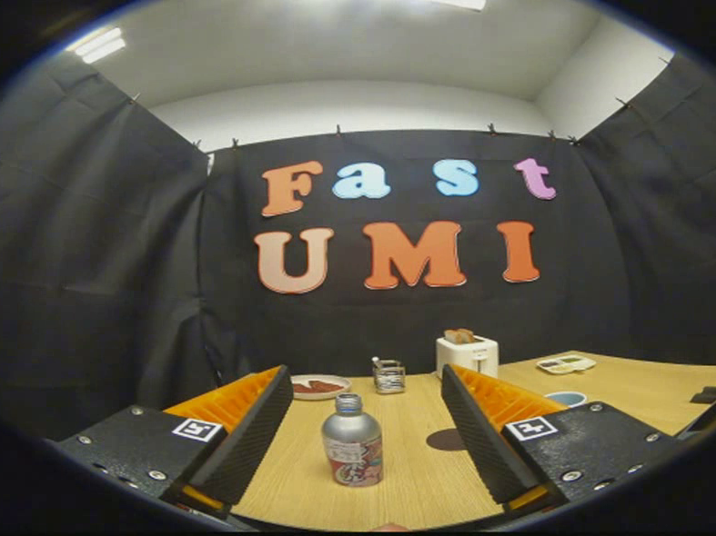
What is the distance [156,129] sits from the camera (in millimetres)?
890

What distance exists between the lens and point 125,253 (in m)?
0.803

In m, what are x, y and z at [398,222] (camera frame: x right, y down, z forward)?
(0.147, -0.194, 1.076)

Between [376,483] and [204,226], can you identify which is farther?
[204,226]

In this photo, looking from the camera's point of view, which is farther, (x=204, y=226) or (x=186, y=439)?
(x=204, y=226)

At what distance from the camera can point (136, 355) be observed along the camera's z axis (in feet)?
2.610

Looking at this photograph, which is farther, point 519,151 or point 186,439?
point 519,151

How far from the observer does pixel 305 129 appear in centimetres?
155.7

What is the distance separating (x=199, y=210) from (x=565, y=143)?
5.766 feet

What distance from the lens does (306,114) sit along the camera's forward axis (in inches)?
62.83

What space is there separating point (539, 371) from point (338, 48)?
224.8 cm

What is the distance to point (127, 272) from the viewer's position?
0.812m

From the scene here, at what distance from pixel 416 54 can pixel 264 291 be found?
6.422ft

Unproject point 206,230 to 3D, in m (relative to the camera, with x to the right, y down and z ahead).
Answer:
(-0.659, -0.188, 1.176)

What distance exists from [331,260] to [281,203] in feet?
1.185

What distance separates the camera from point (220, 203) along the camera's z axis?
1.205m

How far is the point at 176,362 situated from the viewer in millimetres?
919
